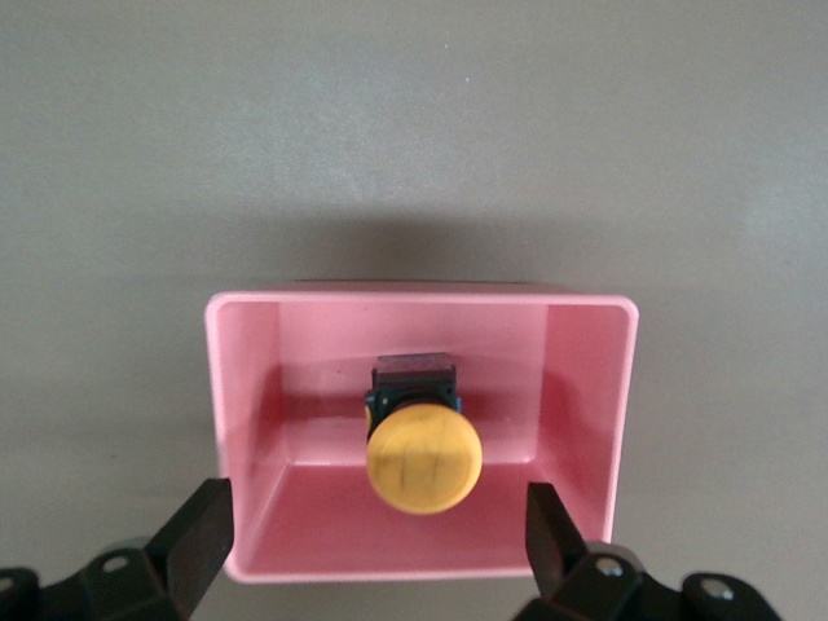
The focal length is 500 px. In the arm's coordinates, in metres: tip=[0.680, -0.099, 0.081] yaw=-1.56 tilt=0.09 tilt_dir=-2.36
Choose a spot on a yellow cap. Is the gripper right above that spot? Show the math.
Yellow cap: at (423, 449)
Going straight down, the gripper lands at: (384, 491)
Gap right in the image ~ 0.013 m
Gap up in the image ~ 0.015 m
Image right, in the arm's axes = (cos(yaw), sin(yaw)) = (cos(-1.56), sin(-1.56)) = (0.011, -1.000)
Image up, in the arm's axes = (-sin(yaw), cos(yaw)) = (1.000, 0.011)
Move = gap right * image right + gap up * image up = 0.013 * (0.011, -1.000) + 0.015 * (1.000, 0.011) = (0.015, -0.013) m
Target = tip + move = (0.680, -0.099) + (0.015, -0.013) = (0.695, -0.112) m
Length of the move = sqrt(0.015**2 + (-0.013)**2) = 0.01985 m
Lined up (within 0.02 m)? 0.01985 < 0.02, so yes
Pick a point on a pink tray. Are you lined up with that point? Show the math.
Pink tray: at (545, 359)
Going straight down, the gripper lands at: (384, 491)
Gap right in the image ~ 0.079 m
Gap up in the image ~ 0.022 m
Image right, in the arm's axes = (cos(yaw), sin(yaw)) = (cos(-1.56), sin(-1.56)) = (0.011, -1.000)
Image up, in the arm's axes = (-sin(yaw), cos(yaw)) = (1.000, 0.011)
Move = gap right * image right + gap up * image up = 0.079 * (0.011, -1.000) + 0.022 * (1.000, 0.011) = (0.023, -0.079) m
Target = tip + move = (0.680, -0.099) + (0.023, -0.079) = (0.703, -0.178) m
Length of the move = sqrt(0.023**2 + (-0.079)**2) = 0.082 m
Lined up (within 0.02 m)? 0.082 >= 0.02, so no
